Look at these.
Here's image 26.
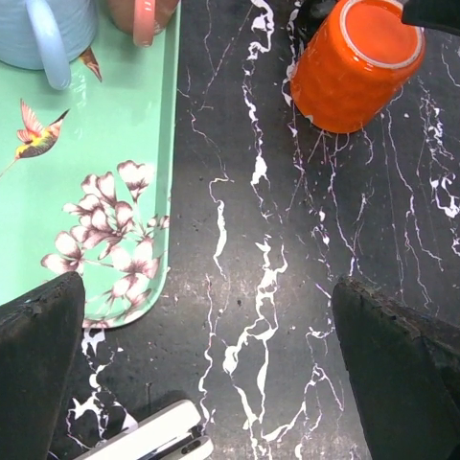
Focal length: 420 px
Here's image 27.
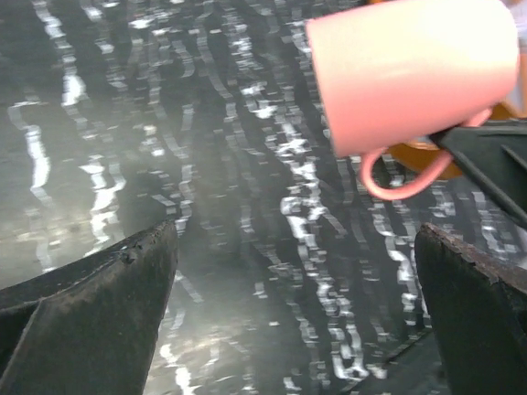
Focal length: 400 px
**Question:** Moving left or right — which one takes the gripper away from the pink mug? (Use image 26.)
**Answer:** right

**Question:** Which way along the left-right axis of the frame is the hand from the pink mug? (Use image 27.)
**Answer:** left

